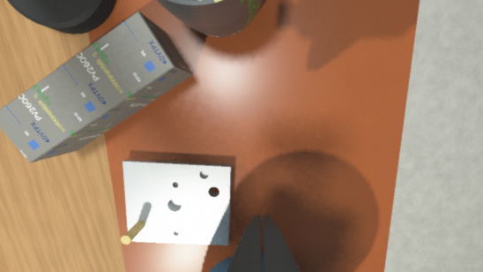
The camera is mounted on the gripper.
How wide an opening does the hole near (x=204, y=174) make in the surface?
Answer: about 0.01 meters
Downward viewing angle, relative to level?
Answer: about 81°
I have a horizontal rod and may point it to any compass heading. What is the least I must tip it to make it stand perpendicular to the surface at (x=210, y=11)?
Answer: about 1°
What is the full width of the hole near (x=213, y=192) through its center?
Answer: about 0.01 meters
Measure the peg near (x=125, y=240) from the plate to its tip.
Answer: about 0.03 meters
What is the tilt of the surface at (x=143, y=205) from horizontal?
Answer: about 0°
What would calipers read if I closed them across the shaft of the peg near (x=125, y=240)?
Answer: about 0.01 meters
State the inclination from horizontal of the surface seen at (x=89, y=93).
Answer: about 0°
